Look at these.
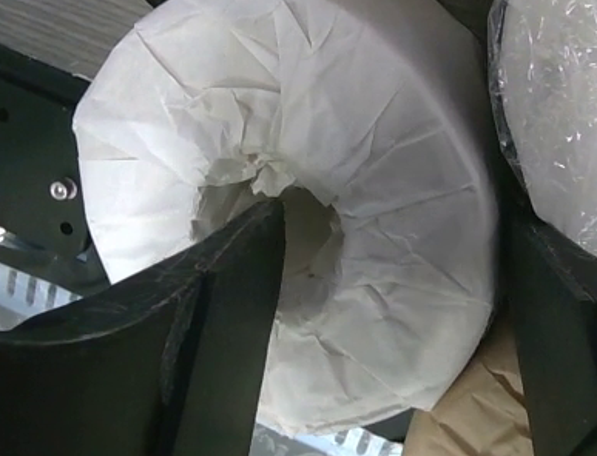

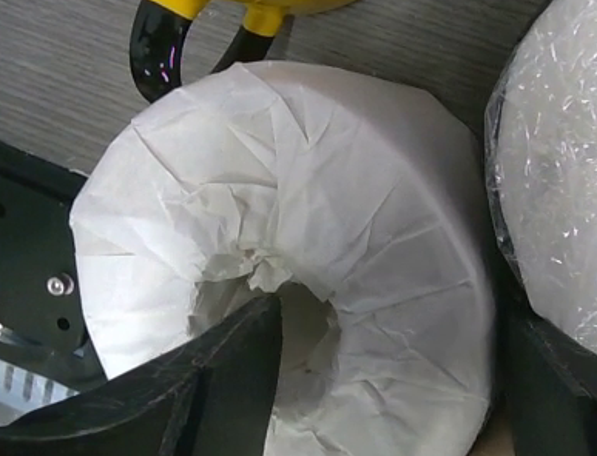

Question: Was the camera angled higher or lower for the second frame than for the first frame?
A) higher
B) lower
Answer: A

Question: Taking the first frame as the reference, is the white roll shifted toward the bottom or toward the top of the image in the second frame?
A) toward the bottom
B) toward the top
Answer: A

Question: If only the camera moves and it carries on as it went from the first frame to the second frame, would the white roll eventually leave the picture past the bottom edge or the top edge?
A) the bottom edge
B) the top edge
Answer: A

